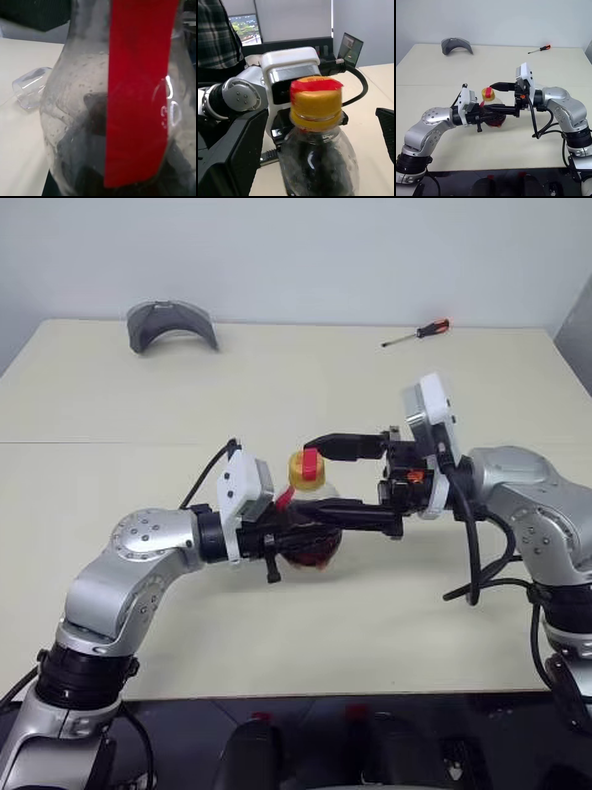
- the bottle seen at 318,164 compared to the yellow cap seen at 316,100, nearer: The yellow cap
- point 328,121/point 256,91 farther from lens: Point 256,91
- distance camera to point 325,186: 9.1 centimeters
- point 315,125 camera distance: 7.8 centimeters
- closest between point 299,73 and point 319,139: Point 319,139
